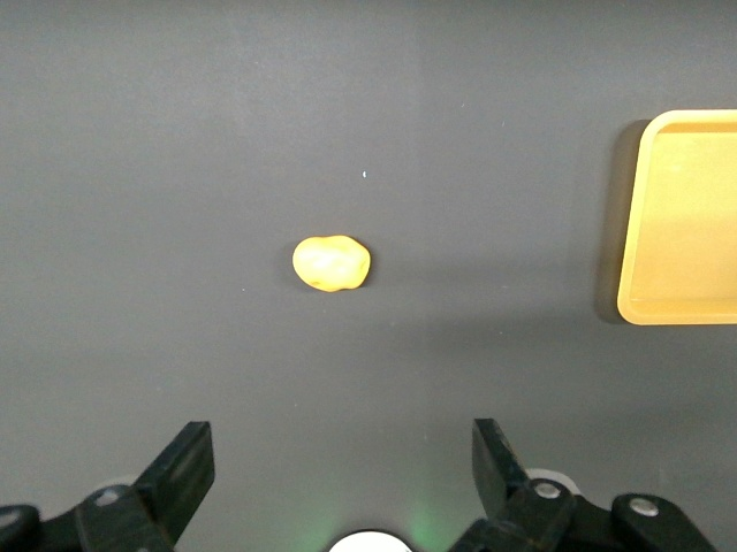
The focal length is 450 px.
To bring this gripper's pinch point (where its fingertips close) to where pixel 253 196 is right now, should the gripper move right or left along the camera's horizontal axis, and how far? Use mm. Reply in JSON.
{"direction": "left", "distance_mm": 138}

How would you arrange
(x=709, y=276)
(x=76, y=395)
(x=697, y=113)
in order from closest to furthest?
(x=697, y=113)
(x=709, y=276)
(x=76, y=395)

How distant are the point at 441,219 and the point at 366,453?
359 mm

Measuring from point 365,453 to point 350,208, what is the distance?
35.9 centimetres

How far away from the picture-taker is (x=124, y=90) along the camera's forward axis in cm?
52.8

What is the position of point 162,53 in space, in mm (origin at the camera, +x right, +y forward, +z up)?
(-245, 518, 267)

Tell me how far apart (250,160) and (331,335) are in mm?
249

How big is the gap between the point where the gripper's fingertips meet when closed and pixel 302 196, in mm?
438

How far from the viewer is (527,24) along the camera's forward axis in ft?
1.677

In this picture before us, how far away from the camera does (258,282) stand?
1.935ft

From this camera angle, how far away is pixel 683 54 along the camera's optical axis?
519 millimetres

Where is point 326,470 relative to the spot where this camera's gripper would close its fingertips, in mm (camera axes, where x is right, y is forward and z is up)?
(-58, 500, -222)

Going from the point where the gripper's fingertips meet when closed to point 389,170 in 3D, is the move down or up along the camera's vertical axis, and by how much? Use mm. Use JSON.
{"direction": "up", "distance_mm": 199}

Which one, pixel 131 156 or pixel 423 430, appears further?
pixel 423 430

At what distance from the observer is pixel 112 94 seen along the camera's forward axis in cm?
52.9

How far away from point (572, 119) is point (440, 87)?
16.6 centimetres

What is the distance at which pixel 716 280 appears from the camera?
586 mm

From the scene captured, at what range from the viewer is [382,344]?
2.010ft

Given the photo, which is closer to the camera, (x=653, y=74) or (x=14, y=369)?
(x=653, y=74)

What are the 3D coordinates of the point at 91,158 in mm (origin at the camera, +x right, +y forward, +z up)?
(-348, 548, 152)

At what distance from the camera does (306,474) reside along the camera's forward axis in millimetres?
666

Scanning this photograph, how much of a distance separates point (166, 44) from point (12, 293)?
388mm

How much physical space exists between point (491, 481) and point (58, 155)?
2.075 feet

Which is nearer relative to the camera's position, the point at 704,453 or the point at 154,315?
the point at 154,315

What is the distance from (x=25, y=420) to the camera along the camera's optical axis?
2.104ft

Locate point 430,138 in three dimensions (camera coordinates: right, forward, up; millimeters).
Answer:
(71, 543, 174)

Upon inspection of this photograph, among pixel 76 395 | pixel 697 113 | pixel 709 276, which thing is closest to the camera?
pixel 697 113
